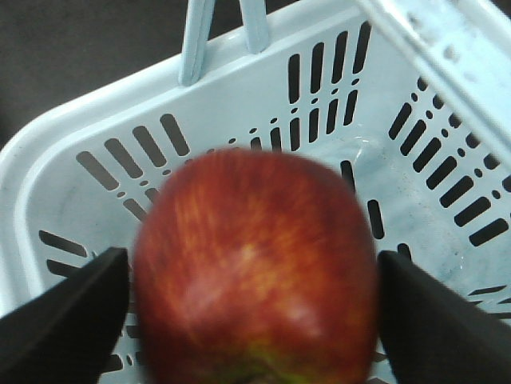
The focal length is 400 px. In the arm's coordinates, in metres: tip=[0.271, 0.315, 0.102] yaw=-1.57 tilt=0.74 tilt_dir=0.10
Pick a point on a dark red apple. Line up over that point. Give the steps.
Dark red apple: pixel (255, 271)
Spot straight below the gripper: (257, 278)
Error right in the image ~ 0.002 m
Error up in the image ~ -0.002 m
Image right, in the arm's axes = (cos(yaw), sin(yaw)) = (cos(-1.57), sin(-1.57)) = (0.001, -1.000)
Image up, in the arm's axes = (-sin(yaw), cos(yaw)) = (1.000, 0.001)
Move = error right * image right + error up * image up = 0.002 * (0.001, -1.000) + (-0.002) * (1.000, 0.001) = (-0.002, -0.002) m
Target = tip + move = (0.271, 0.315) + (-0.002, -0.002) = (0.269, 0.313) m
Length of the move = sqrt((-0.002)**2 + (-0.002)**2) = 0.003 m
Lined up before the move (within 0.02 m)? 0.003 < 0.02, so yes
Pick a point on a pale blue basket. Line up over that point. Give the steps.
Pale blue basket: pixel (80, 136)
Spot straight below the gripper: (257, 278)
Error right in the image ~ -0.091 m
Error up in the image ~ 0.074 m
Image right, in the arm's axes = (cos(yaw), sin(yaw)) = (cos(-1.57), sin(-1.57)) = (0.001, -1.000)
Image up, in the arm's axes = (-sin(yaw), cos(yaw)) = (1.000, 0.001)
Move = error right * image right + error up * image up = -0.091 * (0.001, -1.000) + 0.074 * (1.000, 0.001) = (0.074, 0.091) m
Target = tip + move = (0.271, 0.315) + (0.074, 0.091) = (0.345, 0.406) m
Length of the move = sqrt(0.074**2 + 0.091**2) = 0.117 m
Lined up before the move (within 0.02 m)? 0.117 >= 0.02, so no
